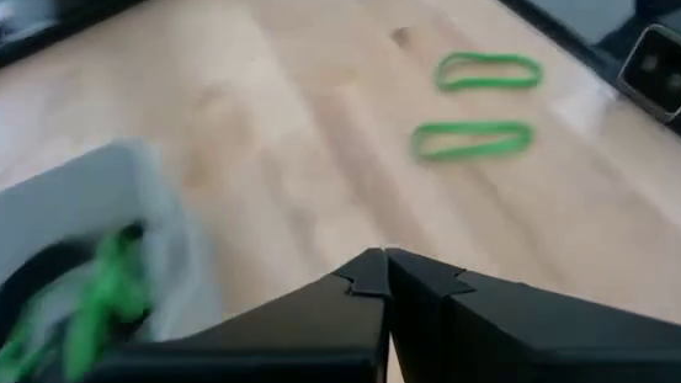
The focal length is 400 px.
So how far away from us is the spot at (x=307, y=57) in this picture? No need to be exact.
approximately 352 millimeters
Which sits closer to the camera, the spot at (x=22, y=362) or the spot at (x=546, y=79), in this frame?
the spot at (x=22, y=362)
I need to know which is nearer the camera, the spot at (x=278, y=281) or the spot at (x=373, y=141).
the spot at (x=278, y=281)
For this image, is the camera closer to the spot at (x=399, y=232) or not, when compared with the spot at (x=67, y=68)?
yes
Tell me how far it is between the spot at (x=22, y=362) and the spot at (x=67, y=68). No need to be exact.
approximately 338 millimeters
